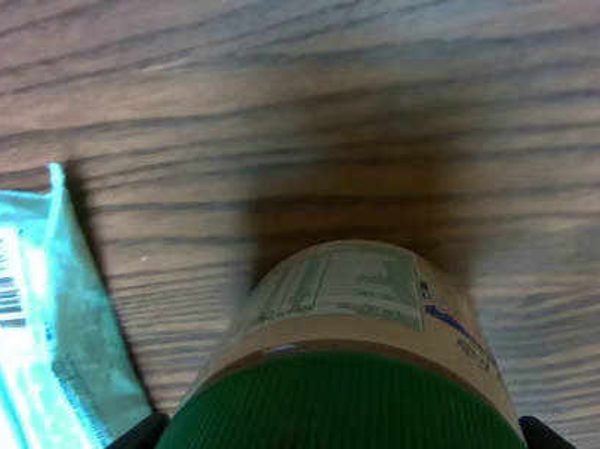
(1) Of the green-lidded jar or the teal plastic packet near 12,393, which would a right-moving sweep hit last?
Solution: The green-lidded jar
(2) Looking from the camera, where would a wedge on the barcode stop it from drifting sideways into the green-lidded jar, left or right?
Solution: Right
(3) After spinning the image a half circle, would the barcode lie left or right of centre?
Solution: Right
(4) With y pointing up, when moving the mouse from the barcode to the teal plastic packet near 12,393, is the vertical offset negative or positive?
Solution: Negative
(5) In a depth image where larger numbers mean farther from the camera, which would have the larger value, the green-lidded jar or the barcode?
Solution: The barcode
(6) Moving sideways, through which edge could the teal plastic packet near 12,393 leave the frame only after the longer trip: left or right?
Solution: Right
